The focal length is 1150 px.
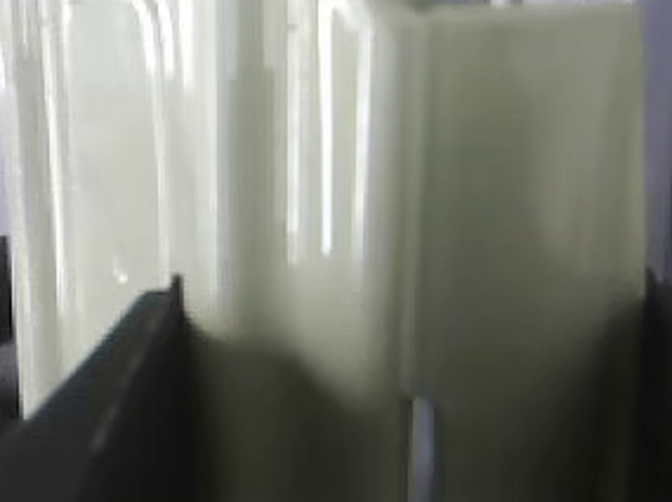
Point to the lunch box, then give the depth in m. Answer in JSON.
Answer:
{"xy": [319, 60], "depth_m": 0.089}

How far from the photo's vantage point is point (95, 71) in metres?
0.127

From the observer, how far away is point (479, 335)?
93 millimetres

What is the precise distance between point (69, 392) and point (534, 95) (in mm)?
44

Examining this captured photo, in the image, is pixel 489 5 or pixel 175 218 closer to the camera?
pixel 489 5

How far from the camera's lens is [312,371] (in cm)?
9.7

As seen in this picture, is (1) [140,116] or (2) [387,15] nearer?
(2) [387,15]

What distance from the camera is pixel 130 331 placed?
0.343 feet

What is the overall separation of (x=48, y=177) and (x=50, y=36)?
2.0cm

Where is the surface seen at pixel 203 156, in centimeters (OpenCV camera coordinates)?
(-1.2, -0.8, 10.2)

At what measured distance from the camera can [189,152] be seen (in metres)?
0.106

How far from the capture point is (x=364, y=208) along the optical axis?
89 mm

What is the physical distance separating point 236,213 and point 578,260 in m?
0.029

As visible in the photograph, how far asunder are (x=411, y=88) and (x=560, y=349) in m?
0.027

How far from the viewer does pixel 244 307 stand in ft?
0.335

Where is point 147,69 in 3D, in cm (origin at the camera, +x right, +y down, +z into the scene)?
(-1.9, -1.8, 11.5)

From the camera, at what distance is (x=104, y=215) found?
0.437 ft
